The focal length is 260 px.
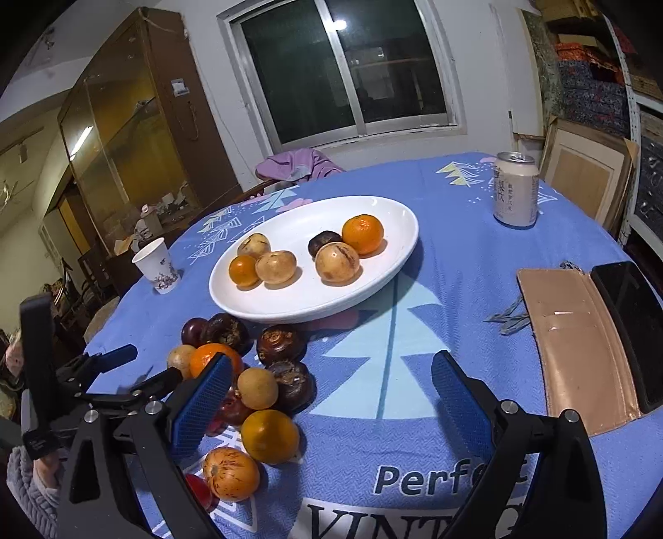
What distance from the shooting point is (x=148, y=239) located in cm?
116.0

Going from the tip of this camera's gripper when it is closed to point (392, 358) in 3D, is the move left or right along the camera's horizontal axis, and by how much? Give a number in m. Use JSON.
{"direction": "right", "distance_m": 0.044}

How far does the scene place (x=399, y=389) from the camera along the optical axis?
16.3 centimetres

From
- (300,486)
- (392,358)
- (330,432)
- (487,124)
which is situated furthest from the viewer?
(487,124)

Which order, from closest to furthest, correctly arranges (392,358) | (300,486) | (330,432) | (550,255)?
(300,486), (330,432), (392,358), (550,255)

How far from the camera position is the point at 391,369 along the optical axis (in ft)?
0.582

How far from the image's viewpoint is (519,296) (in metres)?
0.186

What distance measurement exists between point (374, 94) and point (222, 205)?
1063 mm

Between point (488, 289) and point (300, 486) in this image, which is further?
point (488, 289)

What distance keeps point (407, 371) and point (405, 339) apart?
3.0 centimetres

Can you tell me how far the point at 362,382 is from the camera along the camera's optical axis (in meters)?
0.177

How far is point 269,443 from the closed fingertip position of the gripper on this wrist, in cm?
7.0

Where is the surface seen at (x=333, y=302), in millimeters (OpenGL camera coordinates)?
(0, -15, -196)

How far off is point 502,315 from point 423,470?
13.7 centimetres

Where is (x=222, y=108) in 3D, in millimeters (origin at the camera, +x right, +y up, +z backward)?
(-658, 1039, -1153)

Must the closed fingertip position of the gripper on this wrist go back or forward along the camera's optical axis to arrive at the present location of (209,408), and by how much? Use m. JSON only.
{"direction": "back", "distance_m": 0.042}

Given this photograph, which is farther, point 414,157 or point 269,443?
point 414,157

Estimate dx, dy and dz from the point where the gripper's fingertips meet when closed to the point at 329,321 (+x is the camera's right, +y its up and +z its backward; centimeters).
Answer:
(-0.5, 0.1, -10.3)

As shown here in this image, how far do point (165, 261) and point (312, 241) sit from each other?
0.901ft

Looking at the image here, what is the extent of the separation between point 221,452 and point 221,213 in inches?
26.59

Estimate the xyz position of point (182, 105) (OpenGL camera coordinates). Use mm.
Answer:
(-784, 928, -919)

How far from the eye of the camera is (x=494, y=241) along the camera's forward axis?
0.257 meters

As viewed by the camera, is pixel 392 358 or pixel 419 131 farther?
pixel 419 131

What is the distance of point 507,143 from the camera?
1.020 meters

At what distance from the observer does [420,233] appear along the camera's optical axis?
0.310 m

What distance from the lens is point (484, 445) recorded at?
0.197ft

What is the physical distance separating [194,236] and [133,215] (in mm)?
1390
